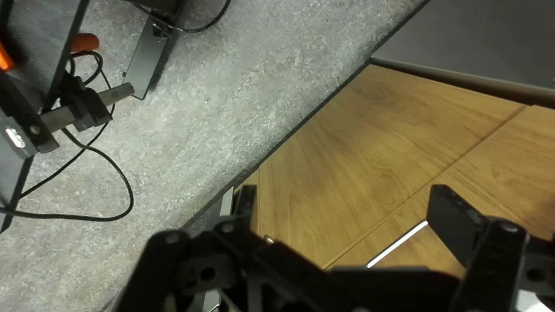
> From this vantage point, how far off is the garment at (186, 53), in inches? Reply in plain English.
I can't tell, because I don't see any garment.
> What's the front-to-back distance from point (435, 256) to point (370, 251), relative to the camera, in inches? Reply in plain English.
Subtracting the depth of point (435, 256) from that of point (370, 251) gives 2.7 inches.
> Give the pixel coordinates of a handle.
(397, 243)
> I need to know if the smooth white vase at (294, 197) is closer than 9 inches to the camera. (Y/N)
This photo doesn't show any smooth white vase.
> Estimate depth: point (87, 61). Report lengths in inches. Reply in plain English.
From the lens, point (87, 61) is about 37.1 inches away.
